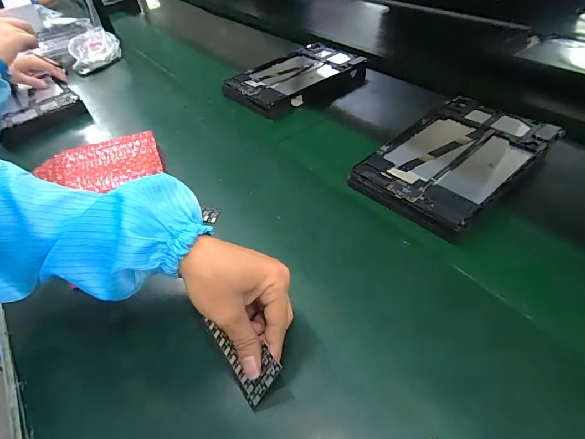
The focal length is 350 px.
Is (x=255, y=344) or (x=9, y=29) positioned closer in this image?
(x=255, y=344)

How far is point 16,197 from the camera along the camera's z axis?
0.855 ft

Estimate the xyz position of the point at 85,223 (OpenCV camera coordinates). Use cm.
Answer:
(-15.0, 0.3, 25.5)

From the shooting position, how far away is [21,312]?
360mm

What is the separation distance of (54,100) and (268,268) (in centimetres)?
61.6

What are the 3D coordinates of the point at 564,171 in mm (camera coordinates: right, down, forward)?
(354, -62, 456)

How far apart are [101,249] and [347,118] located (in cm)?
40.4

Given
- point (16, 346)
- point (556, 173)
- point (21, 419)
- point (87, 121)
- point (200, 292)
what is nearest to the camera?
point (200, 292)

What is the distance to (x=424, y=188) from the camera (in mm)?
396

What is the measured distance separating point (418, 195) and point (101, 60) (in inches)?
30.23

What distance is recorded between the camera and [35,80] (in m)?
0.693

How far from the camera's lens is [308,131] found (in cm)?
54.6

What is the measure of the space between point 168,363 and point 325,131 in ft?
1.241

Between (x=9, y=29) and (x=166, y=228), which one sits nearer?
(x=166, y=228)

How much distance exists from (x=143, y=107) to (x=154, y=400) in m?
0.573

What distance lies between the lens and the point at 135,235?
255 mm

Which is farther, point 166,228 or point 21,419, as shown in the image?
point 21,419

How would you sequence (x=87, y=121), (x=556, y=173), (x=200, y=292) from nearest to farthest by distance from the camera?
(x=200, y=292), (x=556, y=173), (x=87, y=121)

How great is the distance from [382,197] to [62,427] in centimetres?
37.5

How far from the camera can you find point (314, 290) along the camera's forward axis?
349mm

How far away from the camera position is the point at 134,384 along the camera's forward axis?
0.306 m

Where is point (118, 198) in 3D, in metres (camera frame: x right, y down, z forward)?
(-0.127, -0.015, 0.255)

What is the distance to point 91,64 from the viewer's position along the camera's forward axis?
777mm
